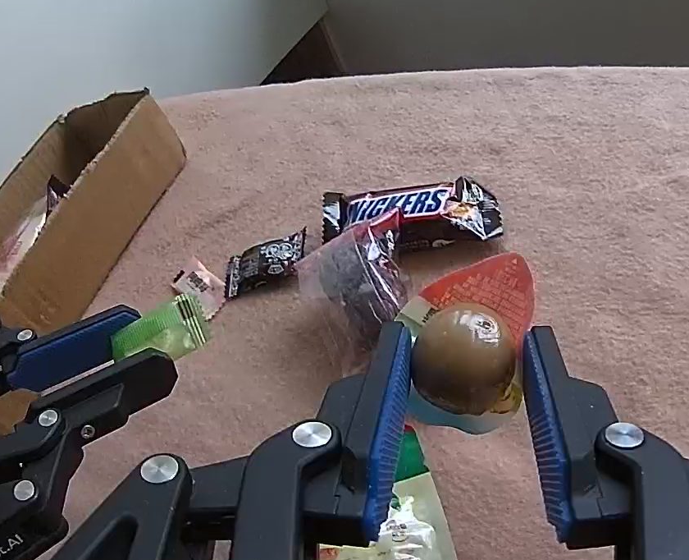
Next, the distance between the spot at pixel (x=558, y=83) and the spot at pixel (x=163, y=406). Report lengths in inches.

Somewhere around 11.1 in.

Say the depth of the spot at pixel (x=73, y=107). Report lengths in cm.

48.2 cm, roughly.

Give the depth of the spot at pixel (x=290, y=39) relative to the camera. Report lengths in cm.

Roughly 75.0 cm from the viewpoint.

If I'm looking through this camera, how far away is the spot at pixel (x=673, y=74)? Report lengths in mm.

About 228 mm from the camera.

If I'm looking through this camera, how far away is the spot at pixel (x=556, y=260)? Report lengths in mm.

It's roughly 198 mm from the lens.

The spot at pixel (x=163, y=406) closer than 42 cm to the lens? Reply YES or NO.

YES

